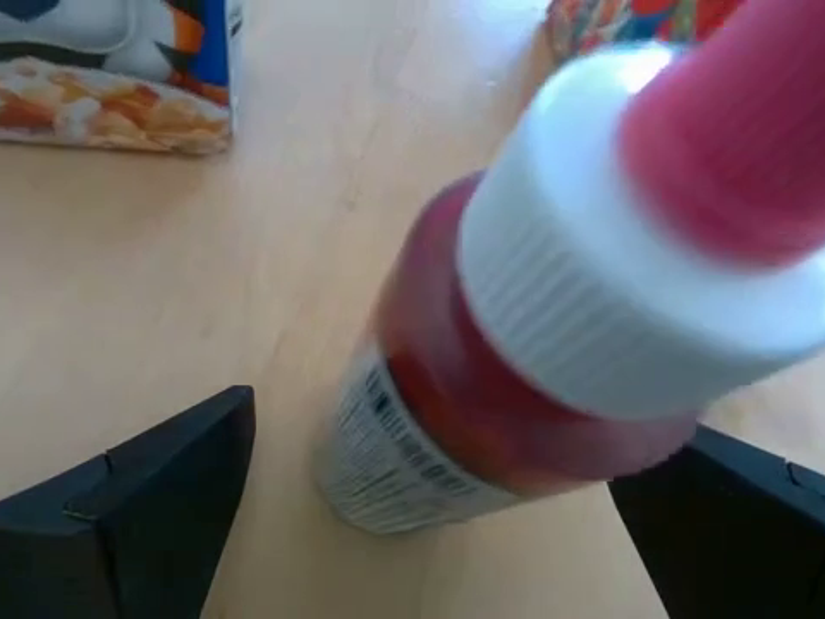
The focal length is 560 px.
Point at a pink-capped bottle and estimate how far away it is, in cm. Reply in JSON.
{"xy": [631, 272], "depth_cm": 3.3}
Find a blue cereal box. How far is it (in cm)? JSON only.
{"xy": [47, 71], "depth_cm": 11.7}
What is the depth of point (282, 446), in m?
0.119
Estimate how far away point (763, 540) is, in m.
0.065
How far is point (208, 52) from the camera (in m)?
0.117
